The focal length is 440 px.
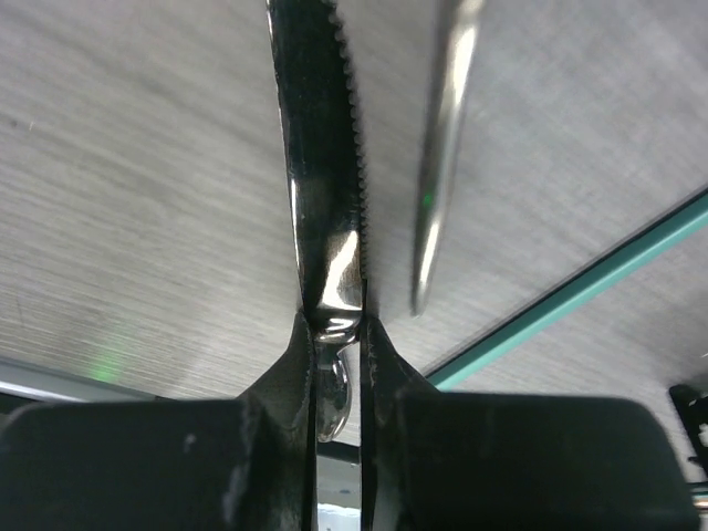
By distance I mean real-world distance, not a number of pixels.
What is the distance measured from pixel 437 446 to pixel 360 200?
3.09 inches

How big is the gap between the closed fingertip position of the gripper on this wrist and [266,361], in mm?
46

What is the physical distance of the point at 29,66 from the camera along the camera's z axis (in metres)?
0.083

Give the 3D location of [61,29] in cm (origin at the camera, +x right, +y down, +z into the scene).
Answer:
(-5.3, -4.3, 7.7)

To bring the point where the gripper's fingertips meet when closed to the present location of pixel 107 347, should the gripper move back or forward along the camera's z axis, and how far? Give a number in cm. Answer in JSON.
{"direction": "forward", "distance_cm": 2.2}

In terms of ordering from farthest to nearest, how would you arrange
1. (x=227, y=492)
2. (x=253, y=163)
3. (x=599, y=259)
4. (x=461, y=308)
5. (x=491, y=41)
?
(x=461, y=308)
(x=599, y=259)
(x=253, y=163)
(x=491, y=41)
(x=227, y=492)

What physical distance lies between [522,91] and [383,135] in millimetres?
28

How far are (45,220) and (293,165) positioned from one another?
7.3 cm

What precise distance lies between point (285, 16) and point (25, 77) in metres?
0.054

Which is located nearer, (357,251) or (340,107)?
(340,107)

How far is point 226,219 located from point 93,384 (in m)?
0.140

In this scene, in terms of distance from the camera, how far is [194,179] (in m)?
0.103

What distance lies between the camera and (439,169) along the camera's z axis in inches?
3.82

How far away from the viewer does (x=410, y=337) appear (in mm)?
157

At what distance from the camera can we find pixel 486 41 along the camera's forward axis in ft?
0.249

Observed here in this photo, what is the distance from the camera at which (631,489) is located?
1.17 inches

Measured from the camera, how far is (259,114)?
89mm

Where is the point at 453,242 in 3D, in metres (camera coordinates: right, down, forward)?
(0.026, -0.007, 0.117)

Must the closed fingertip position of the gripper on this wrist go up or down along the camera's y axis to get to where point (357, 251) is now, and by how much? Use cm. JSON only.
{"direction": "up", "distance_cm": 2.3}

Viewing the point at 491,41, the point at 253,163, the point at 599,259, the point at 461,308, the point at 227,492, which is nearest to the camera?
the point at 227,492

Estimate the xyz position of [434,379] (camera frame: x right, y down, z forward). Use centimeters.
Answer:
(3.2, 4.6, 17.8)

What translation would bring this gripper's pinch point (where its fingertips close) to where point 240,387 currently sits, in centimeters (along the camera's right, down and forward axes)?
(-4.8, 3.6, 4.7)

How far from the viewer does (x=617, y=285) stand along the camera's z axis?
129mm

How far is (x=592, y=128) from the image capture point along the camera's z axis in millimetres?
89

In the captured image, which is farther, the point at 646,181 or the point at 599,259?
the point at 599,259

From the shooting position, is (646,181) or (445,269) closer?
(646,181)

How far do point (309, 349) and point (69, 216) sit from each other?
0.240 feet
